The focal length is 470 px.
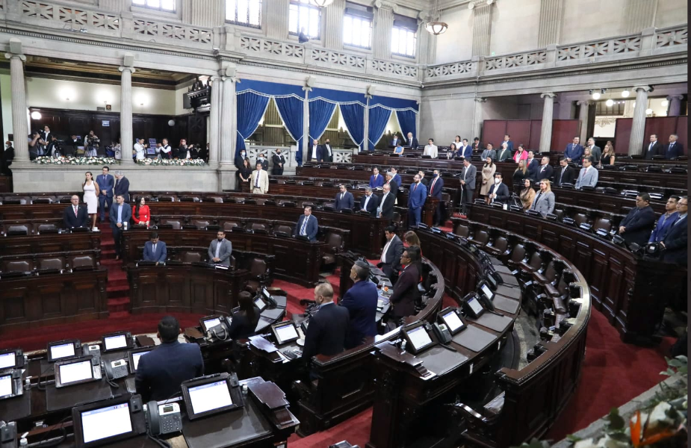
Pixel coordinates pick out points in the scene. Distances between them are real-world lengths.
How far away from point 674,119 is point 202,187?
588 inches

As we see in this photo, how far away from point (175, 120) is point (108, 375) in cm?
1727

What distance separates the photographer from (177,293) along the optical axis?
8078 mm

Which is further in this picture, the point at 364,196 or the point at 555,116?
the point at 555,116

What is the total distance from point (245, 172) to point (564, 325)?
12.4 m

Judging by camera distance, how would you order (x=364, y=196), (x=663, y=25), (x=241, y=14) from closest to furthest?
(x=364, y=196) < (x=663, y=25) < (x=241, y=14)

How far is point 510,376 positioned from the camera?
2.83 metres

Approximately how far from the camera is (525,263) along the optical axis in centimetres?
662

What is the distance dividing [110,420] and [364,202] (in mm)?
8201

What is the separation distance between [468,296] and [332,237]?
5.00 m

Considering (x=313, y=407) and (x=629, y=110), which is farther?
(x=629, y=110)

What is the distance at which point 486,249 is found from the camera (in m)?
7.62

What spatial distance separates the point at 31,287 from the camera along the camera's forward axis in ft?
23.0

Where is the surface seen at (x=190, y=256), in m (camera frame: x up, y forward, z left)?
(-0.59, 8.53, 2.81)

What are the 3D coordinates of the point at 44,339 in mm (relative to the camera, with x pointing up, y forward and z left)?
(-1667, 6789, 4348)

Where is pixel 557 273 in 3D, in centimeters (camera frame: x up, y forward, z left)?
(-62, 584, -264)

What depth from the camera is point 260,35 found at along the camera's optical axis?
54.7 ft

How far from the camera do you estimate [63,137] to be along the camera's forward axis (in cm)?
1727

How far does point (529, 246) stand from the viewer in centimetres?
706

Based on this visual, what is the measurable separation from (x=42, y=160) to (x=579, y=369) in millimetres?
14014

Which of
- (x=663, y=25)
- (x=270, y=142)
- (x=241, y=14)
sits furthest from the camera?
(x=270, y=142)

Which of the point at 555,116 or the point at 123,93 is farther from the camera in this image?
the point at 555,116

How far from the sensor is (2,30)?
12195mm
